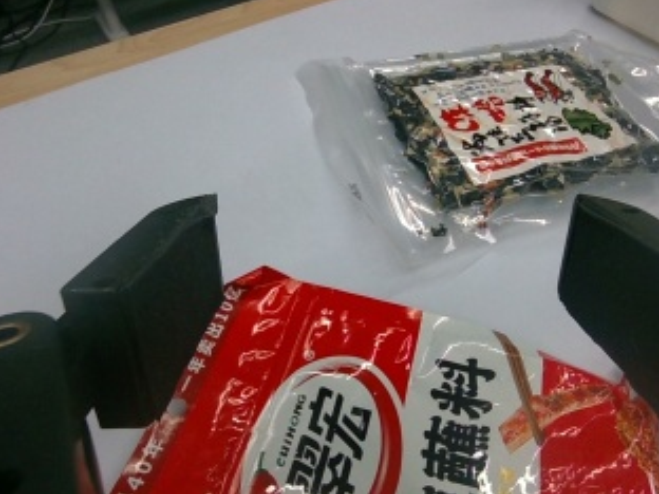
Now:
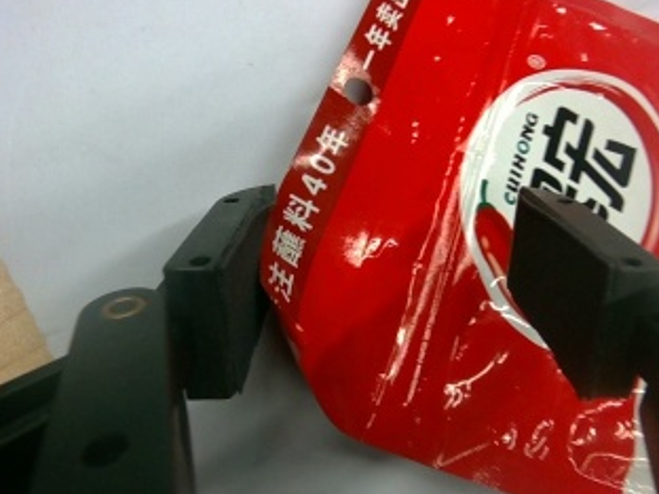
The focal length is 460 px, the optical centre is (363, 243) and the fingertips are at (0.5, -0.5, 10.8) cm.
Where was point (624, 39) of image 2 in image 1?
[374, 326]
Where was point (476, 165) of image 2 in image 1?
[258, 441]
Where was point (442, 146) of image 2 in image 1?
[235, 431]
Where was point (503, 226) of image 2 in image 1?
[273, 485]
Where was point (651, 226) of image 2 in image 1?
[381, 469]
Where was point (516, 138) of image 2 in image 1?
[290, 414]
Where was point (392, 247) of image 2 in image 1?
out of view
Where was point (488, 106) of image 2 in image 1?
[272, 395]
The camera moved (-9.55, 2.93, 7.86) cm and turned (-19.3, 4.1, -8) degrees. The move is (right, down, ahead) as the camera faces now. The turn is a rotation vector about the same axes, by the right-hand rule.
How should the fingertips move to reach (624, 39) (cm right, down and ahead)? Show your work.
In image 1: (374, 326)
Lens distortion: small
With the camera's turn undone = (374, 326) rotated by (19.3, -4.1, 8) degrees = (340, 168)
Parallax in x = 340 - 624 = -284 px
Pixels from centre = 340 - 363 = -23 px
Depth = (focal length * move right - pixels from centre * move ahead) / parallax = (460 * (-9.55) - (-23) * 7.86) / (-284) = (-4393 - (-180.78)) / (-284) = -4212.22 / (-284) = 14.8 cm
Right of the camera: about 8.5 cm
Down from the camera: about -6.7 cm
From the fingertips = (right, down, depth) - fingertips = (8.5, -6.7, 14.8) - (0.5, -0.5, 10.8) = (8.0, -6.2, 4.0) cm
Between the fingers? no
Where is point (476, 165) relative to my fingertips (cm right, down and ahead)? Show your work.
In image 1: (258, 441)
Lens distortion: small
With the camera's turn undone = (258, 441) rotated by (19.3, -4.1, 8) degrees = (217, 260)
Parallax in x = 217 - 476 = -259 px
Pixels from centre = 217 - 363 = -146 px
Depth = (focal length * move right - pixels from centre * move ahead) / parallax = (460 * (-9.55) - (-146) * 7.86) / (-259) = (-4393 - (-1147.56)) / (-259) = -3245.44 / (-259) = 12.5 cm
Right of the camera = (x - centre x) * depth / focal length = (476 - 363) * 12.5 / 460 = 3.1 cm
Down from the camera = (y - centre y) * depth / focal length = (165 - 243) * 12.5 / 460 = -2.1 cm
From the fingertips = (right, down, depth) - fingertips = (3.1, -2.1, 12.5) - (0.5, -0.5, 10.8) = (2.6, -1.6, 1.7) cm
Between the fingers? no
